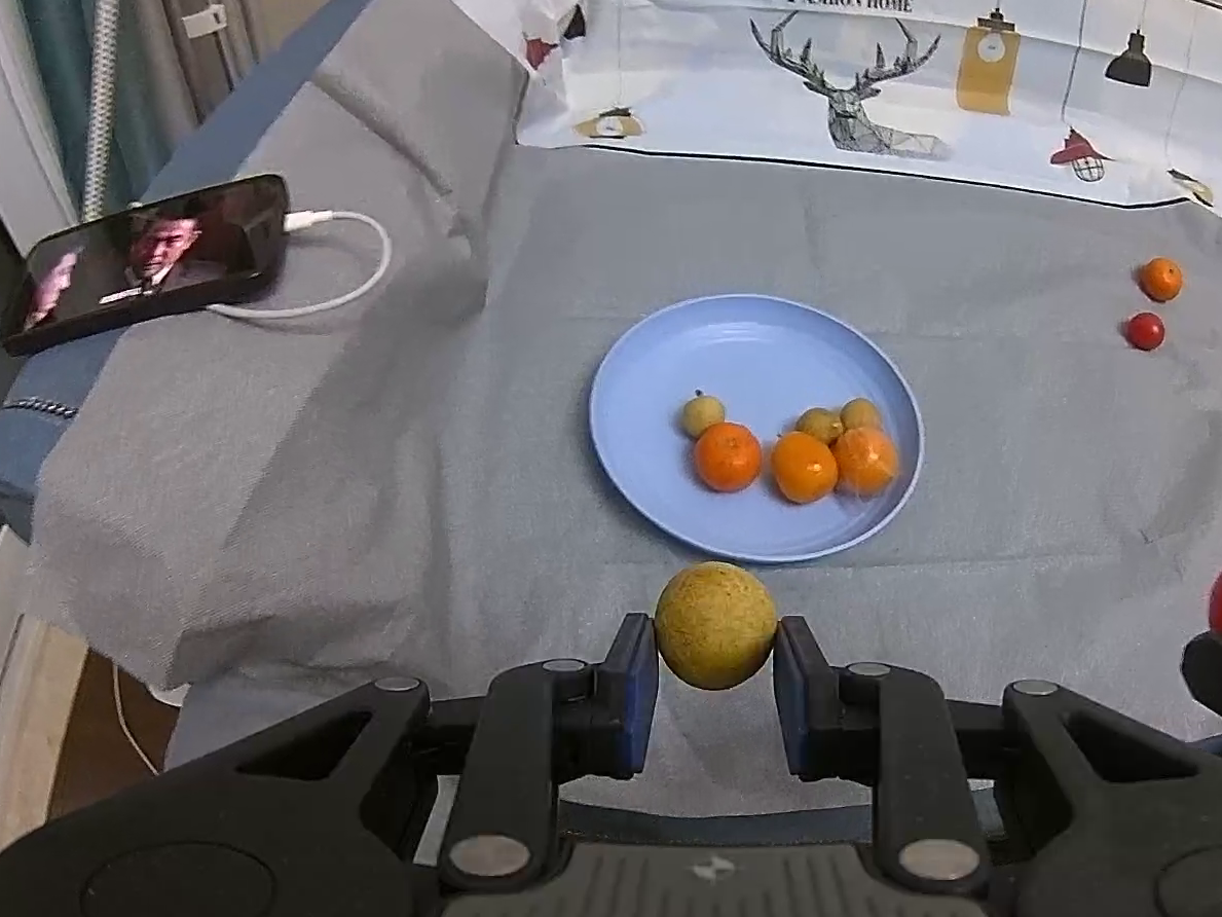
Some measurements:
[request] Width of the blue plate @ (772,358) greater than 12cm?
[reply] yes
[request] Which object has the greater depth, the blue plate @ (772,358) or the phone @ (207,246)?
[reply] It would be the blue plate.
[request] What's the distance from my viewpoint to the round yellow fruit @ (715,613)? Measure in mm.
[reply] Around 140mm.
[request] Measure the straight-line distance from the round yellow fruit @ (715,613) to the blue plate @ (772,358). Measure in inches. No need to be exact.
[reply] Somewhere around 14in.
